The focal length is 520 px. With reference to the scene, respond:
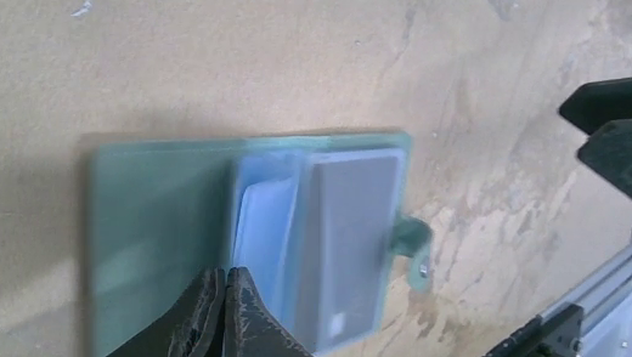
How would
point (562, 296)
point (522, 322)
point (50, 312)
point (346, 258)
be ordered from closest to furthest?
1. point (50, 312)
2. point (346, 258)
3. point (522, 322)
4. point (562, 296)

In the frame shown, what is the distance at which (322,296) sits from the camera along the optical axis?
0.236m

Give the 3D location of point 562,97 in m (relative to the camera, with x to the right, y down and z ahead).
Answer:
(0.170, -0.056, 0.387)

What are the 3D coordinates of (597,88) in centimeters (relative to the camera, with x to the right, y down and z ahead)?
(8.7, -2.8, 17.5)

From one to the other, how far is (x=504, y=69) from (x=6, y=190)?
0.903 ft

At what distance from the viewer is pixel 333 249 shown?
0.768ft

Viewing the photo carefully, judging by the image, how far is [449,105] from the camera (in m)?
0.284

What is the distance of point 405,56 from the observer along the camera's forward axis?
24.7cm

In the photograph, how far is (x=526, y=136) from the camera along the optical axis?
1.179 feet

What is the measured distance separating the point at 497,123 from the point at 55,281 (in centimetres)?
26.6

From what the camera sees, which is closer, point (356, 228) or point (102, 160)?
point (102, 160)

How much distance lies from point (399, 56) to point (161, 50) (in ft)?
0.400

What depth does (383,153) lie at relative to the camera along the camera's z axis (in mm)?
246

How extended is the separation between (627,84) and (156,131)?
14.8 centimetres

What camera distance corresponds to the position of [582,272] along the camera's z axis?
20.39 inches

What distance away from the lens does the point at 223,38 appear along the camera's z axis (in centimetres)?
17.4

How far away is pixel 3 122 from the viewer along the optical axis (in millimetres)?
129

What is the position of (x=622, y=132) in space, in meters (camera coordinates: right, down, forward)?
(0.081, -0.012, 0.149)

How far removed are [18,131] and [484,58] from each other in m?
0.244

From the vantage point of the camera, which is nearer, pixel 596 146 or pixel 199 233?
pixel 596 146

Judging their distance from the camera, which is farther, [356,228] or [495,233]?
[495,233]

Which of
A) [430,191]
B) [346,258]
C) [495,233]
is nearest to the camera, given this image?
[346,258]

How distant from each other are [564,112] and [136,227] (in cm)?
14.5
